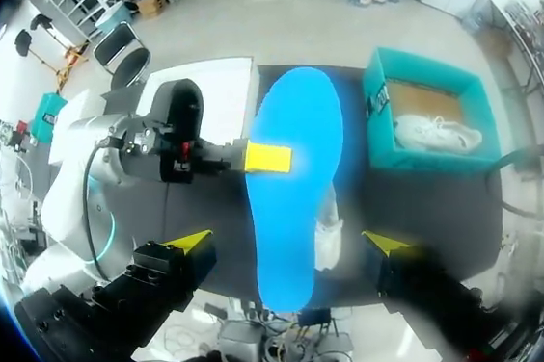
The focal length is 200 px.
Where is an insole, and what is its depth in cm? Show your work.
Pixel: (299, 115)
Edges: (246, 180), (324, 195)
Apparent span = sqrt((324 - 246)^2 + (195 - 180)^2) = 79 px
Actual span: about 7.3 cm
Depth = focal length * actual span / apparent span = 200 * 7.3 / 79 = 18.5 cm
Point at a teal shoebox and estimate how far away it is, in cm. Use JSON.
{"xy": [391, 66], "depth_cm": 48.9}
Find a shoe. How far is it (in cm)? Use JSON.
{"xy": [417, 132], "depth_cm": 45.0}
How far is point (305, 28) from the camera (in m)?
1.616
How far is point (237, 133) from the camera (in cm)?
45.1
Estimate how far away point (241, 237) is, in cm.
49.1
